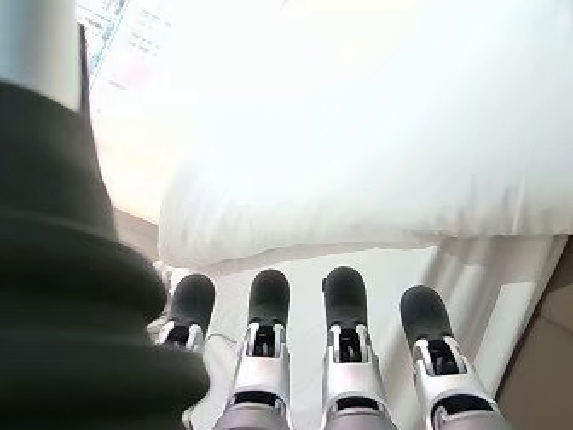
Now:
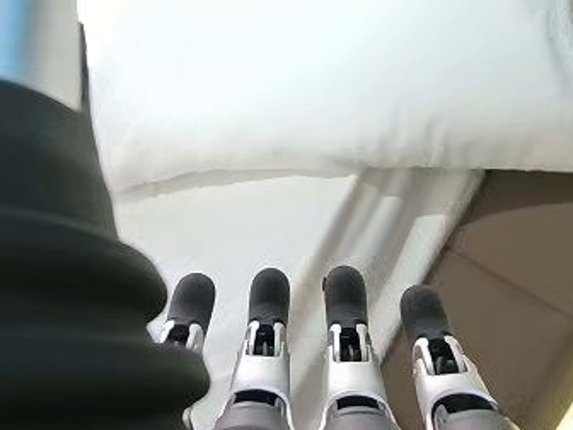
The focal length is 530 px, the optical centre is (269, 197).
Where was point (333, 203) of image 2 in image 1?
[414, 274]
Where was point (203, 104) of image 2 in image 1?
[283, 182]
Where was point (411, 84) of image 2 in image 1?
[485, 156]
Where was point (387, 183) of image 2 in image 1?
[469, 253]
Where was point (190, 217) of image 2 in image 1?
hidden
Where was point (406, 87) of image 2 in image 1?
[480, 159]
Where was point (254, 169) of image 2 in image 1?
[335, 240]
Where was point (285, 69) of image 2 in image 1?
[360, 146]
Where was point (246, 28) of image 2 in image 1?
[320, 110]
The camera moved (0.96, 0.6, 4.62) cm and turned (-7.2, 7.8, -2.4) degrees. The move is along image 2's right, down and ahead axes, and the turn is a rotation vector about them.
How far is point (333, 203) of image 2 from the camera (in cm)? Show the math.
In image 1: (414, 274)
Lens distortion: small
With the camera's turn undone = (414, 274) rotated by (7.2, -7.8, 2.4) degrees = (336, 210)
Parallax in y = 210 - 203 = 7 px, too small to triangulate
Depth by eye ≈ 60.8 cm
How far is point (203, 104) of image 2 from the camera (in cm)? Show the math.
In image 1: (283, 182)
Lens distortion: small
With the camera's turn undone = (283, 182) rotated by (7.2, -7.8, 2.4) degrees = (212, 113)
Parallax in x = 212 - 203 = 9 px, too small to triangulate
Depth by eye ≈ 82.3 cm
